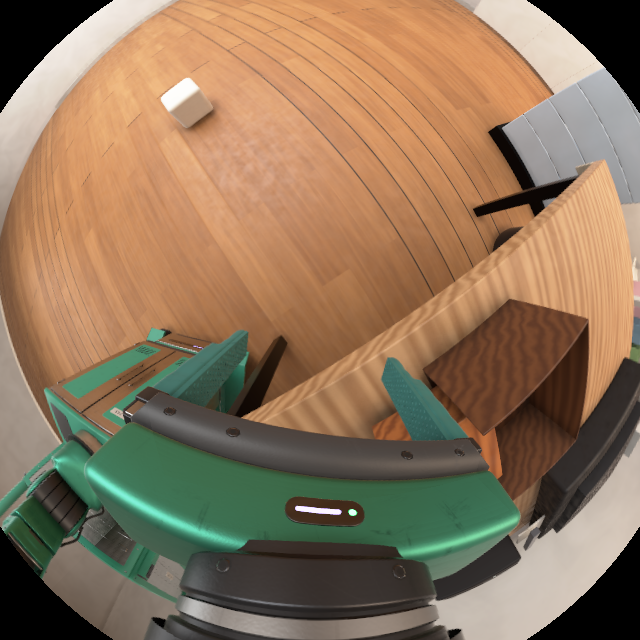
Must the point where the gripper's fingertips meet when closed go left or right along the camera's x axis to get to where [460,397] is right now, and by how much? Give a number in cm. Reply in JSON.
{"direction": "right", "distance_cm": 13.2}

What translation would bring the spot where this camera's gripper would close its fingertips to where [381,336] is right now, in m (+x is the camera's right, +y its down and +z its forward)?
(0.081, -0.013, 0.079)

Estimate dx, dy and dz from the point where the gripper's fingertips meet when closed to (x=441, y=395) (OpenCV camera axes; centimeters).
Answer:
(13.7, 5.0, 1.4)

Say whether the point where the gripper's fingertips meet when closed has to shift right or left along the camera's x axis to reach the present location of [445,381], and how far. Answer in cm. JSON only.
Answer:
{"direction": "right", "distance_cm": 13.3}

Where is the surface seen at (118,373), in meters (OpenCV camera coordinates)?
(-0.628, 0.167, 0.507)

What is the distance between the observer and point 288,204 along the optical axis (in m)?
0.910

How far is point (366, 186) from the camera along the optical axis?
889 millimetres

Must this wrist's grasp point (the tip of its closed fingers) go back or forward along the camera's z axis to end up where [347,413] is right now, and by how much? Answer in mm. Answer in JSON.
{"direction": "forward", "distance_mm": 61}

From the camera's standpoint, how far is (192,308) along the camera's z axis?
1008 mm

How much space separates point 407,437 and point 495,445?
0.119 m

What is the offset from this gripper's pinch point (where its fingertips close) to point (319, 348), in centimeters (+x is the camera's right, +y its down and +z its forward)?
(0.1, 9.7, 84.2)

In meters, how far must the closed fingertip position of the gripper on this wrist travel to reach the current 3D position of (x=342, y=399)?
0.088

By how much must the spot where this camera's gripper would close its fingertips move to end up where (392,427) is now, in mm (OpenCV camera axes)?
(83, 85, 21)

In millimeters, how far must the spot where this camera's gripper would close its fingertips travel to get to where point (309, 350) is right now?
852

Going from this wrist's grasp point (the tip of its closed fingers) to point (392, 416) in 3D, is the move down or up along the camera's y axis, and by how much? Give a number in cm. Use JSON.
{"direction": "down", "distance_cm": 7.9}

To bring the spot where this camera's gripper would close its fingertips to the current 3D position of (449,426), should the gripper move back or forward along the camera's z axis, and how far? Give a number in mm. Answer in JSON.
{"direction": "back", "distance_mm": 105}

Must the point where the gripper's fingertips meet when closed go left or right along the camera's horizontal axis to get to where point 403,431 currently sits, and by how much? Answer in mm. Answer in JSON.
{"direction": "right", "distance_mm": 91}

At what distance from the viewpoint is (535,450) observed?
19.5 centimetres
